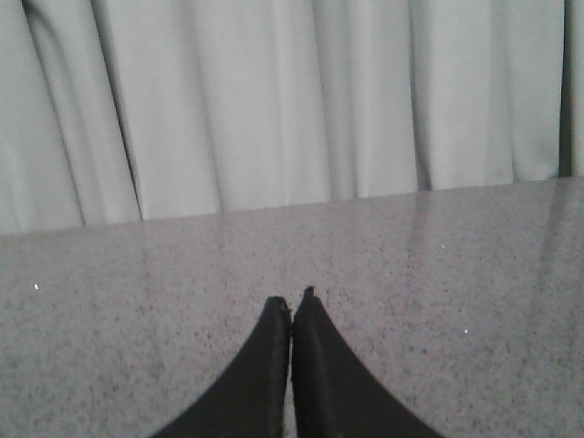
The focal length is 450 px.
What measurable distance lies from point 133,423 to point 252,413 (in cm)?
23.1

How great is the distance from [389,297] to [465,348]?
3.24 inches

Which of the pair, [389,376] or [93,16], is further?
[93,16]

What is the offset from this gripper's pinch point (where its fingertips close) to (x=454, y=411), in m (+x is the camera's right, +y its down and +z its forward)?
(0.091, 0.085, 0.138)

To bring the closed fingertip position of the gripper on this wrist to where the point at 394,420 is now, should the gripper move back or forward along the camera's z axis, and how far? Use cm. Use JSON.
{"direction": "back", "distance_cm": 5.1}

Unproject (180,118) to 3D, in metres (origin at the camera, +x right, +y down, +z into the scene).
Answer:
(-0.144, -0.106, 0.575)

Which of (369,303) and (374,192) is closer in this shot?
(369,303)

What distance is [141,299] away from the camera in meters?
0.397

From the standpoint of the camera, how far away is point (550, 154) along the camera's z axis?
73.0cm

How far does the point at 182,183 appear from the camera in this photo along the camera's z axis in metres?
0.601

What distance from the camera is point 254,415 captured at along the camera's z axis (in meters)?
0.066

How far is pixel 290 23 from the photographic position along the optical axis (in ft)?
1.826

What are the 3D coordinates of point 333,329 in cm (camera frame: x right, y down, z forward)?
(0.9, 2.7, 9.5)

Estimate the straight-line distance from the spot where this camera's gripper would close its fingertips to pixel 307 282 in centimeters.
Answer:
30.0

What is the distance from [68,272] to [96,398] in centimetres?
21.4

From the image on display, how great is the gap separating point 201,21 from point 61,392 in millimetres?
463

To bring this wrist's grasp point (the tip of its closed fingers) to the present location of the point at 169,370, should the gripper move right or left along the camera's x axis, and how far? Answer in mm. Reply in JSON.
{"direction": "left", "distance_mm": 82}

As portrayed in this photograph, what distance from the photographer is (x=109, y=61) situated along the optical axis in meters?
0.552

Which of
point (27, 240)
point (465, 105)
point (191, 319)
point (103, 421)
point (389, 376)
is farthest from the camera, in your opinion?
point (465, 105)

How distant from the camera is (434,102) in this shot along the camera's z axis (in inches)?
25.52

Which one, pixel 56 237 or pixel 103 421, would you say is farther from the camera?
pixel 56 237

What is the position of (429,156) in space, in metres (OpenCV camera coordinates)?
(0.205, -0.067, 0.677)

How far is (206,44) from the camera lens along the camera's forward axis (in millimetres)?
595

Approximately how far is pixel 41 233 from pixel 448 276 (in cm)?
49.0

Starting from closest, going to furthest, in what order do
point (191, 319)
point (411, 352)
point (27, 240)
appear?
point (411, 352), point (191, 319), point (27, 240)

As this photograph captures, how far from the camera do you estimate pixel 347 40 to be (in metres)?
0.602

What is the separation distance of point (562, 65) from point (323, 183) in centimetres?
40.8
